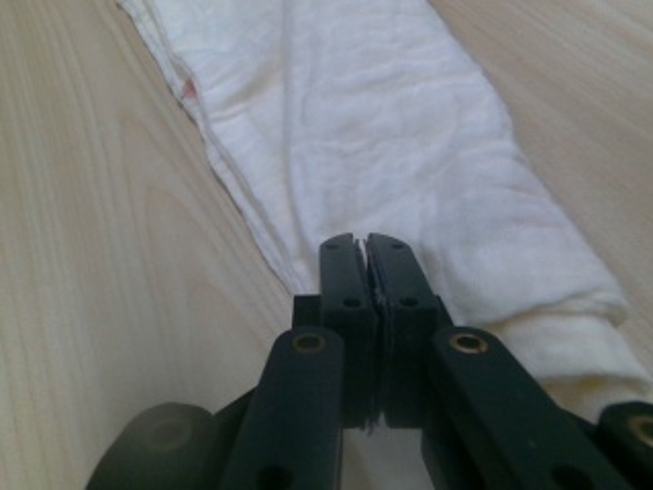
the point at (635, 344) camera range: 9cm.
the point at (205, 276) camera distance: 13cm.
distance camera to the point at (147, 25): 19cm.
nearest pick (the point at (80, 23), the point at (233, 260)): The point at (233, 260).
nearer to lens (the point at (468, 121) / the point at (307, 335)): The point at (307, 335).
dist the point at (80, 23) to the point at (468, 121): 20cm.
